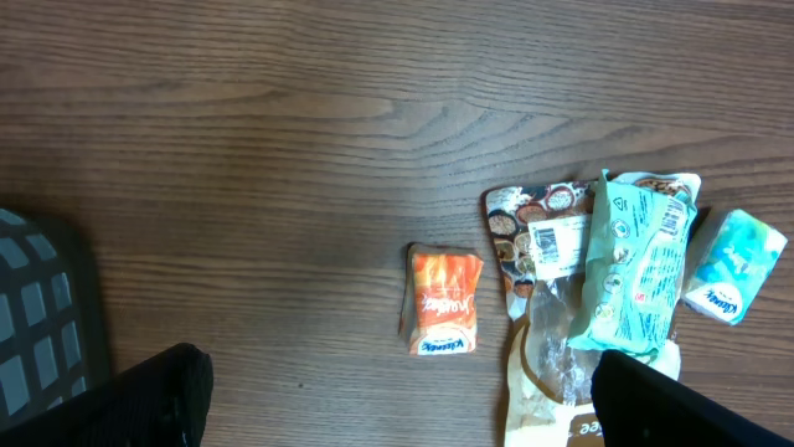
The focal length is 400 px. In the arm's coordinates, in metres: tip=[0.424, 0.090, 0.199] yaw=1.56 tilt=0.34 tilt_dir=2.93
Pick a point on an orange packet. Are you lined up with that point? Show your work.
Orange packet: at (439, 309)
Spot straight below the gripper: (378, 236)
Error right in the picture ≈ 0.041 m
Error up in the picture ≈ -0.045 m
Picture right, in the arm's axes = (cos(yaw), sin(yaw)) = (cos(1.56), sin(1.56)) = (0.011, 1.000)
Picture up, in the arm's axes = (-sin(yaw), cos(yaw)) = (-1.000, 0.011)
Move = error right · picture right + error up · picture up = 0.041 · (0.011, 1.000) + (-0.045) · (-1.000, 0.011) = (0.045, 0.041) m
New position = tip + move = (0.424, 0.090) + (0.045, 0.041) = (0.469, 0.131) m
Distance to move = √(0.045² + 0.041²) = 0.061 m
Lined up (within 0.02 m)? 0.061 ≥ 0.02, so no
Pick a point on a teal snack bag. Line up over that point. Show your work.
Teal snack bag: at (643, 211)
Spot straight below the gripper: (378, 236)
Error right in the picture ≈ 0.173 m
Error up in the picture ≈ 0.024 m
Picture right, in the arm's axes = (cos(yaw), sin(yaw)) = (cos(1.56), sin(1.56)) = (0.011, 1.000)
Picture up, in the arm's axes = (-sin(yaw), cos(yaw)) = (-1.000, 0.011)
Move = error right · picture right + error up · picture up = 0.173 · (0.011, 1.000) + 0.024 · (-1.000, 0.011) = (-0.022, 0.173) m
New position = tip + move = (0.424, 0.090) + (-0.022, 0.173) = (0.402, 0.263) m
Distance to move = √((-0.022)² + 0.173²) = 0.174 m
Lined up already (within 0.02 m)? 0.174 ≥ 0.02, so no
